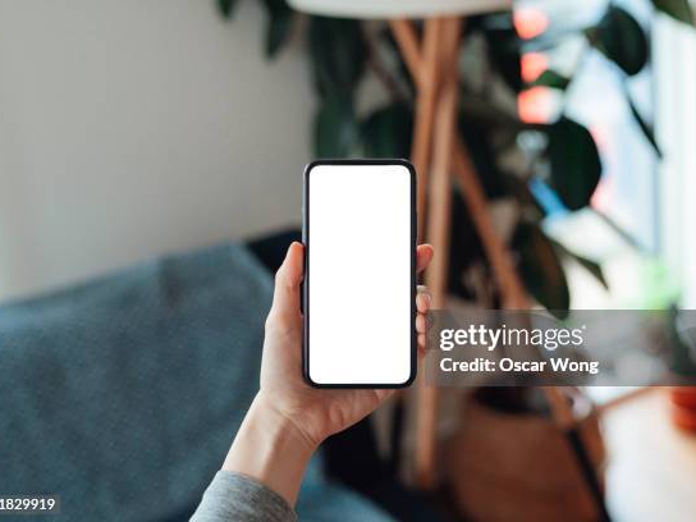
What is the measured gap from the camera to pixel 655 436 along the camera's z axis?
1556 millimetres

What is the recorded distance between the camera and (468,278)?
1370 mm

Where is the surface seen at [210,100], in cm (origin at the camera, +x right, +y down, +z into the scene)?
(-20, -23, 114)

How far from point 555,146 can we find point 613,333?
0.33m

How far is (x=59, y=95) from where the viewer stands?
1.01m

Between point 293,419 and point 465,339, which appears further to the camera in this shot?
point 465,339

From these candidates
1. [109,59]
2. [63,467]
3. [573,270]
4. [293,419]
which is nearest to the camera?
[293,419]

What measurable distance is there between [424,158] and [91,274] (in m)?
0.50

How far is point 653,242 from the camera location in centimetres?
216

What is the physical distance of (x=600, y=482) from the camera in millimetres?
1253

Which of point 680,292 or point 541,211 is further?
point 680,292

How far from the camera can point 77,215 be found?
1.06 meters

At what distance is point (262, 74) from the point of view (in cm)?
120

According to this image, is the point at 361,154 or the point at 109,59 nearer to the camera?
the point at 109,59

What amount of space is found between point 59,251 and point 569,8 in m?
0.84

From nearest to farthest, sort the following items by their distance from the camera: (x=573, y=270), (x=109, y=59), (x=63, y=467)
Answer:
(x=63, y=467) < (x=109, y=59) < (x=573, y=270)

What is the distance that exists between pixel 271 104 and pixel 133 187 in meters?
0.26

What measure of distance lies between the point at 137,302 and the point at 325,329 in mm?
532

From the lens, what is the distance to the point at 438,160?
111 cm

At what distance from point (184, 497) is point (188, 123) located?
0.52m

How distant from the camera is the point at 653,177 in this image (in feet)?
6.98

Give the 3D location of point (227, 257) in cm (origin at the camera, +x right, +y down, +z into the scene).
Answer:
(-16, 0, 104)

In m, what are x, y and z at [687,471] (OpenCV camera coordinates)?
(0.61, 0.38, 1.42)
